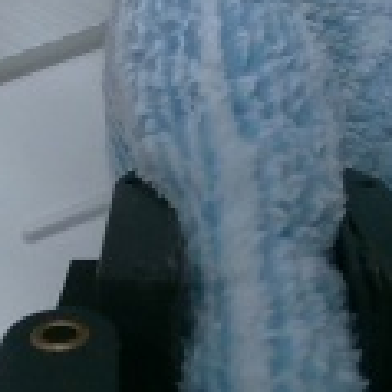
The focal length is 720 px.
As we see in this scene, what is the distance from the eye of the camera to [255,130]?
0.268 ft

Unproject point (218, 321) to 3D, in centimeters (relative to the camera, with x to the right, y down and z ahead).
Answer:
(0.2, 1.3, 7.5)

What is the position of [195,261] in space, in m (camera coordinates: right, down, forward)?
(0.000, 0.007, 0.079)

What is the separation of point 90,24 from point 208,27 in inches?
3.31

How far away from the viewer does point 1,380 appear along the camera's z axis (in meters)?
0.06

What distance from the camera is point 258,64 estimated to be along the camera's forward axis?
84 mm

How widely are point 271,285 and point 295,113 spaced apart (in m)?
0.02

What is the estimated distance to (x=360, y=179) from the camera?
91mm

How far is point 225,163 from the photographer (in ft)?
0.27

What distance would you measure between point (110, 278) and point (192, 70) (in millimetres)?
28

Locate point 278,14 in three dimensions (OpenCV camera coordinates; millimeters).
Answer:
(10, -22, 87)

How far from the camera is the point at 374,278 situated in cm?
7.2

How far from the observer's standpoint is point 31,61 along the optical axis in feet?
0.54

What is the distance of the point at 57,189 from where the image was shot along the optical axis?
157mm

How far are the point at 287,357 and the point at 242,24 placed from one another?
0.04 m

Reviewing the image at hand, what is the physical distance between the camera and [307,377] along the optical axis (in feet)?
0.23

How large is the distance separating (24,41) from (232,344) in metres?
0.11

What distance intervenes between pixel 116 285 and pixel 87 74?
0.359ft
